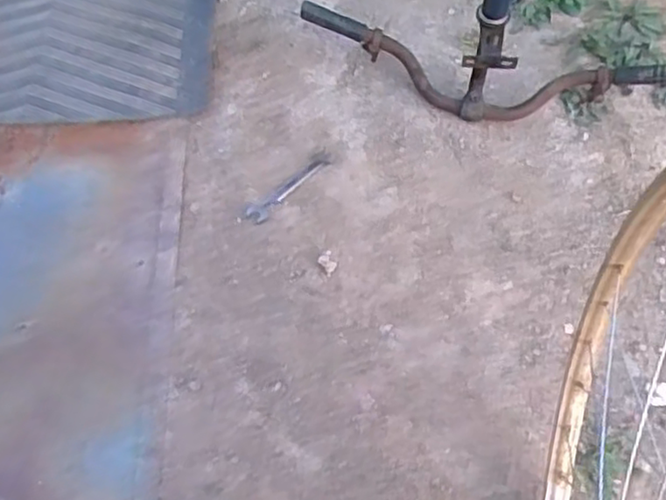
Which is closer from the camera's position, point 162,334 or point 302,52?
point 162,334

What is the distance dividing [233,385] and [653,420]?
1.585 feet

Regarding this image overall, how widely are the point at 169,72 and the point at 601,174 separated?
24.56 inches

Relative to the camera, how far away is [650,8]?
109.7cm

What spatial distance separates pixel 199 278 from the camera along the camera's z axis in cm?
85.2

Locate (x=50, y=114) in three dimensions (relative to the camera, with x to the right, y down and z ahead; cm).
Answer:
(-37.7, -18.1, 91.9)

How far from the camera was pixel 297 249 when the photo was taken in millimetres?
873

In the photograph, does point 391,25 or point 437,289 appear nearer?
point 437,289

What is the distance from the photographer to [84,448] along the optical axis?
0.739 metres

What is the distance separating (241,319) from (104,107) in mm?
359

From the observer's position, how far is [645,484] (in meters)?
0.744

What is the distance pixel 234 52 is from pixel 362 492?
2.074ft

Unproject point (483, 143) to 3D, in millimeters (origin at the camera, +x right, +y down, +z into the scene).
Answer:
(211, -150, 966)

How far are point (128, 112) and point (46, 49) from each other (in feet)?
0.524

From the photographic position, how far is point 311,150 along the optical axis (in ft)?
3.080

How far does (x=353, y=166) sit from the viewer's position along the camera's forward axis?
3.051ft

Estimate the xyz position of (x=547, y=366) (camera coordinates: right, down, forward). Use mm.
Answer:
(253, 138, 814)

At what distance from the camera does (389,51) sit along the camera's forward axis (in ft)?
3.248

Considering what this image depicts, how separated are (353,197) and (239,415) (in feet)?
1.044

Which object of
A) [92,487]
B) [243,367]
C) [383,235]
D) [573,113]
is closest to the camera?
[92,487]

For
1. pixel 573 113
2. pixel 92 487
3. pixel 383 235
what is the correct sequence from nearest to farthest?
pixel 92 487 → pixel 383 235 → pixel 573 113

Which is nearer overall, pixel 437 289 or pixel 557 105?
pixel 437 289

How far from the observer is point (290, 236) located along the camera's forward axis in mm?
882
